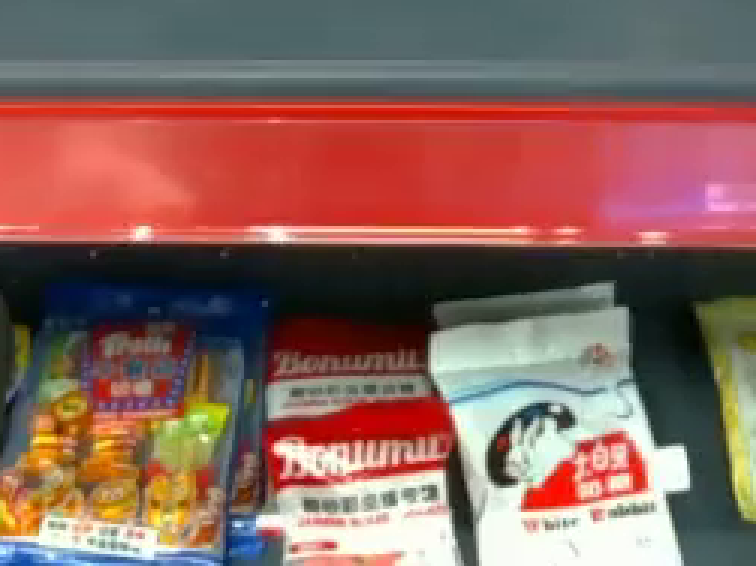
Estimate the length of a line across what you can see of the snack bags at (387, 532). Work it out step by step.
Real size ≈ 10.4 cm
Edges: (287, 537), (453, 529)
Size in pixels = sqrt((453 - 287)^2 + (537 - 529)^2) = 166 px
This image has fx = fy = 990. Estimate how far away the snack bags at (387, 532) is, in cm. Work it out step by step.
Distance from the camera = focal length * real size / size in pixels = 990 * 10.4 / 166 = 62.0 cm
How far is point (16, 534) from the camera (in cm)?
61.9
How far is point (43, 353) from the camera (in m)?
0.70
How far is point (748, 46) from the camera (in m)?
0.28
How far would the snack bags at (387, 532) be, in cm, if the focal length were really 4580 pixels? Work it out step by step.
Distance from the camera = focal length * real size / size in pixels = 4580 * 10.4 / 166 = 286.9 cm
